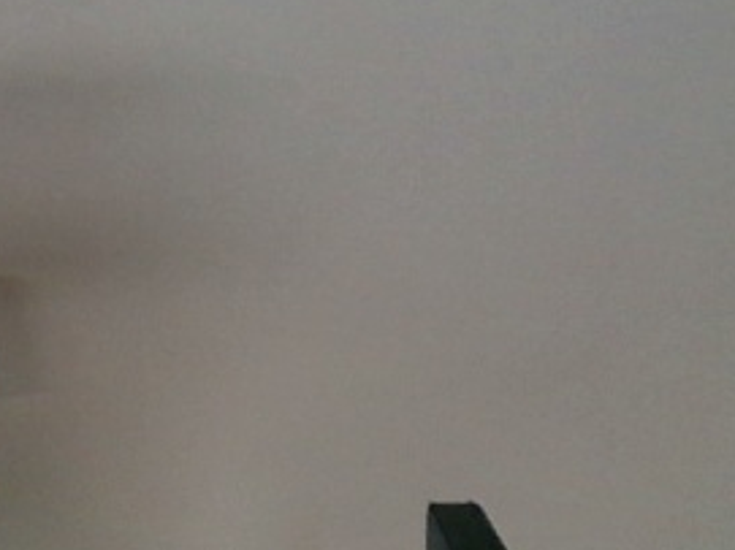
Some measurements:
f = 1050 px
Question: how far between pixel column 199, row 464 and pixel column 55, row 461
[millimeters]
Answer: Estimated: 98 mm.

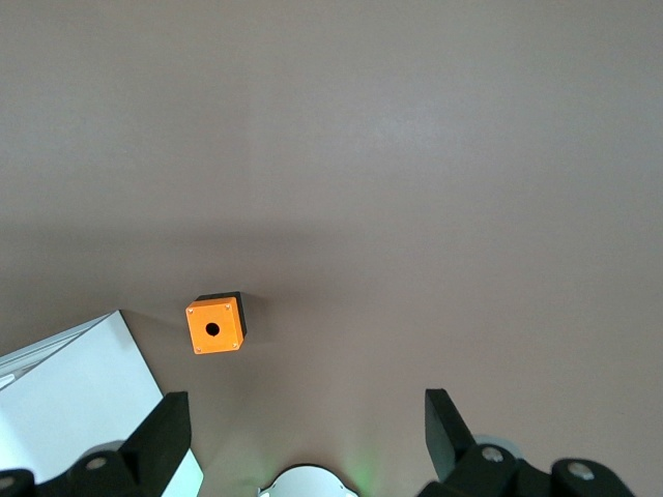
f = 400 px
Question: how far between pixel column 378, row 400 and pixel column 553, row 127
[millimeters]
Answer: Estimated: 537 mm.

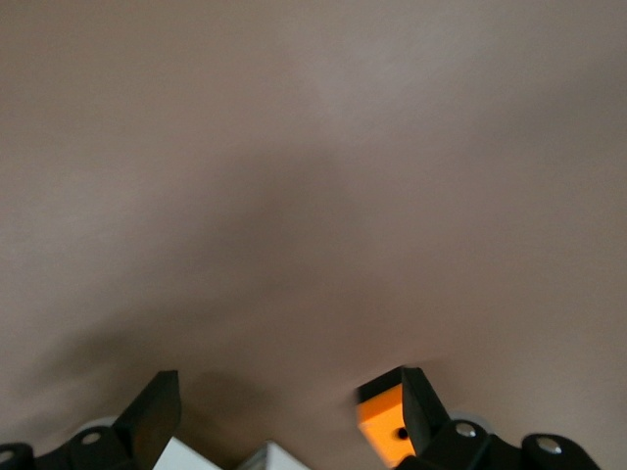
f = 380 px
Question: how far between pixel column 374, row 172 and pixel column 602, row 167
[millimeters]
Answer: Estimated: 254 mm.

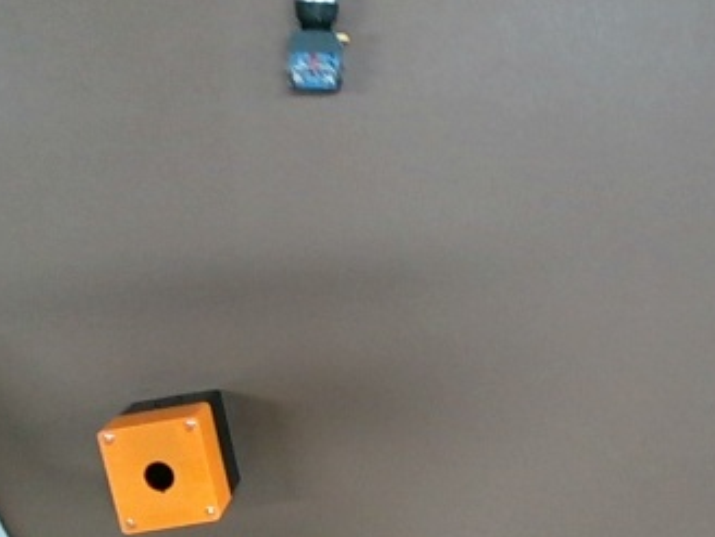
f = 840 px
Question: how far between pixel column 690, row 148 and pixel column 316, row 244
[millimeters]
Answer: Estimated: 279 mm.

